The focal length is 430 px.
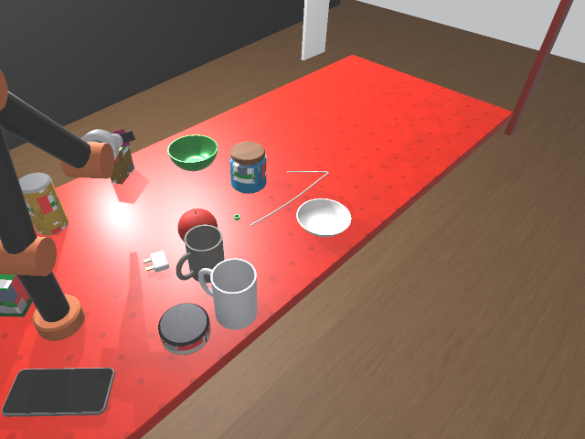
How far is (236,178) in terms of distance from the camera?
1.00 meters

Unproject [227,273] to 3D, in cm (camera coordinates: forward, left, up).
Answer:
(75.3, 11.6, -9.3)

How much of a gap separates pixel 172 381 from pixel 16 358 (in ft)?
0.86

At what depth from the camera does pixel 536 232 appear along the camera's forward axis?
2356 mm

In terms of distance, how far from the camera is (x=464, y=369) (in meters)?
1.74

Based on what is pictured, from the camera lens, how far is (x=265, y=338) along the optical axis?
5.909ft

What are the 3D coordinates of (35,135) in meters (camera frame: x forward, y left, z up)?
(0.578, 0.353, 0.115)

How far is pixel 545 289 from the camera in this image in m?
2.07

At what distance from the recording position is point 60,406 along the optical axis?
2.066 feet

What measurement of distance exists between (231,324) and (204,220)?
0.22m

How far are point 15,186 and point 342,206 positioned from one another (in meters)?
0.62

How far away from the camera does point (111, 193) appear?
100.8cm

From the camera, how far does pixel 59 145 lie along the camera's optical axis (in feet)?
2.02

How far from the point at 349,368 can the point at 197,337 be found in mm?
1163

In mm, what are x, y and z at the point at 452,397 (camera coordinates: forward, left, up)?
(1657, -602, -670)

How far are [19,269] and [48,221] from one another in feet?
0.98

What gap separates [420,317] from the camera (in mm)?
1917
